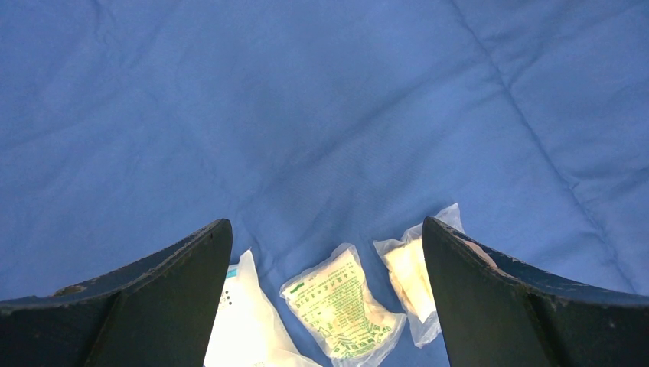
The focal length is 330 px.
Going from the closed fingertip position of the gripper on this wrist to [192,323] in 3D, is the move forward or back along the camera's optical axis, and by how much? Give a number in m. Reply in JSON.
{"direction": "back", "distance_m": 0.044}

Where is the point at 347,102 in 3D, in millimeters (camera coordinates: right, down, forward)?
(19, -85, 340)

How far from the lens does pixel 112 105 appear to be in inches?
13.32

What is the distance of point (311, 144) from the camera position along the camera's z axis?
0.340 m

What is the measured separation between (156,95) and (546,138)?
0.407 meters

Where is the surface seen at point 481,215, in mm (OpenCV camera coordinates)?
(157, 33, 341)

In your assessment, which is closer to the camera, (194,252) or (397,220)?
(194,252)

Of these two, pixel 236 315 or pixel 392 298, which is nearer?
pixel 236 315

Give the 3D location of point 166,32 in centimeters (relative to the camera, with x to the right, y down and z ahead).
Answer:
(-16.9, -15.7, 33.9)

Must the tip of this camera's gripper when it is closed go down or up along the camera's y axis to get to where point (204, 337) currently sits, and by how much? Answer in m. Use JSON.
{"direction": "down", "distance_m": 0.035}

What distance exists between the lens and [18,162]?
0.337m

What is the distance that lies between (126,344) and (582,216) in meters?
0.410

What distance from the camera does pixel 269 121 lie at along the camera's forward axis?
0.340m

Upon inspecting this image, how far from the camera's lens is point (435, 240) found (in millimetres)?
130

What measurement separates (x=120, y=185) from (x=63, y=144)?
0.236 ft

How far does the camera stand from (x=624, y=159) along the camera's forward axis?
0.341m

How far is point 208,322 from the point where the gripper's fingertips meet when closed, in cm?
6.0

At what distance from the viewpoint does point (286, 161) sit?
0.340 m

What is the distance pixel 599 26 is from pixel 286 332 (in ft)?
1.485

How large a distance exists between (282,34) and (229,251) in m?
0.268

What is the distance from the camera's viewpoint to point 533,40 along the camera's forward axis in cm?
34.2

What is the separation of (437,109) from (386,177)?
8.8cm

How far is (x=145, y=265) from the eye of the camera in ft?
0.302

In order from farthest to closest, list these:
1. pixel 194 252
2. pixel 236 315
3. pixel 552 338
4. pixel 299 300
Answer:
pixel 299 300 > pixel 236 315 > pixel 194 252 > pixel 552 338

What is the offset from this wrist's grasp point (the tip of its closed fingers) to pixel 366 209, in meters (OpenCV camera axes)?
(0.040, 0.007, 0.191)

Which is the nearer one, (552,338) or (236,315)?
(552,338)

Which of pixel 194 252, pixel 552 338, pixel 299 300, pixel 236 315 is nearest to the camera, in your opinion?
pixel 552 338
